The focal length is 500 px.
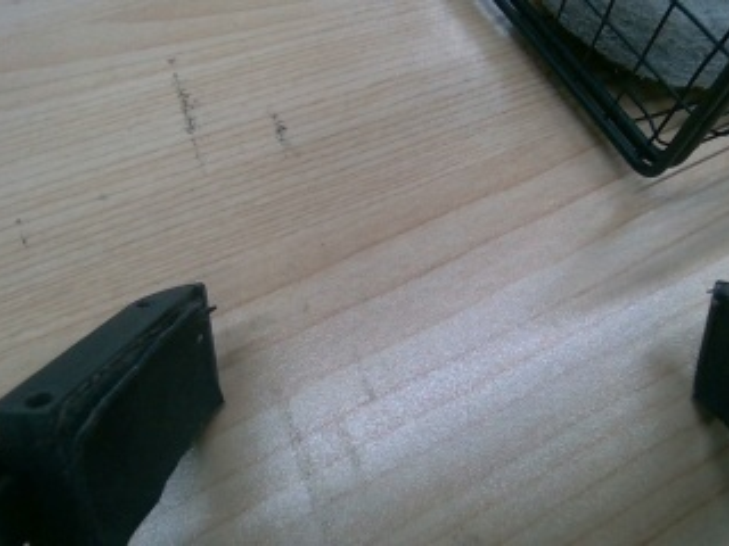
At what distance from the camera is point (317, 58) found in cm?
14.3

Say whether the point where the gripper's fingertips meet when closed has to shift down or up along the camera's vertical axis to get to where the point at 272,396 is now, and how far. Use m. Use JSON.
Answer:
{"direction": "down", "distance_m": 0.017}

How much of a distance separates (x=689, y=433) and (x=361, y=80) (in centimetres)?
11.6

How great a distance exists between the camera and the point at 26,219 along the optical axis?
0.124 metres

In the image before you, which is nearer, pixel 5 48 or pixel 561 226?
pixel 561 226

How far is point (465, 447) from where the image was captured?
0.305 ft

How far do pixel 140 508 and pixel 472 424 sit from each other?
0.189 ft

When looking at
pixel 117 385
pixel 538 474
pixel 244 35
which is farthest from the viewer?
pixel 244 35

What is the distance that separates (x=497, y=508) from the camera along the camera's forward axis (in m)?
0.088

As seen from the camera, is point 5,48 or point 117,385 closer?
point 117,385

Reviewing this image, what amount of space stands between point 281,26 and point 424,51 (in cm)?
4.4

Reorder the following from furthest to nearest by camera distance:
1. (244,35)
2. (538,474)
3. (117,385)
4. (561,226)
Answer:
(244,35)
(561,226)
(538,474)
(117,385)

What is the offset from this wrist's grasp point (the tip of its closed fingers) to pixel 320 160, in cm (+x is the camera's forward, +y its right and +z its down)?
(1.4, -3.0, -3.6)

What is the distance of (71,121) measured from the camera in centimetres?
13.8

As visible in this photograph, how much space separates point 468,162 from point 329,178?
3.5 centimetres

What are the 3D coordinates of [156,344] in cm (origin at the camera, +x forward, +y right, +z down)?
(7.1, -2.9, 1.0)

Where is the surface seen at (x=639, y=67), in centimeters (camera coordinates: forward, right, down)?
(11.5, 6.7, -5.0)

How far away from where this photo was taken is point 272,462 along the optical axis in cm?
9.5

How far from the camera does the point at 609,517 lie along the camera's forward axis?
0.085 m

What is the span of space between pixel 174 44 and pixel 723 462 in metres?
0.172

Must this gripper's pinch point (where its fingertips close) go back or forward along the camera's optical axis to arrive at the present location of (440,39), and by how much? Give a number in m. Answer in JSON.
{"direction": "forward", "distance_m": 0.031}

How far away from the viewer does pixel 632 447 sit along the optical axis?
0.090m

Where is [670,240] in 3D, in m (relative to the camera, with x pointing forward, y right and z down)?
(0.108, 0.071, -0.008)

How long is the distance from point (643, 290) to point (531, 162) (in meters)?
0.041

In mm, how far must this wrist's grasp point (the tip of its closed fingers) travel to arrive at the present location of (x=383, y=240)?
21

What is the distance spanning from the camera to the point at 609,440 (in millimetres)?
91

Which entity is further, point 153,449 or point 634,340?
point 634,340
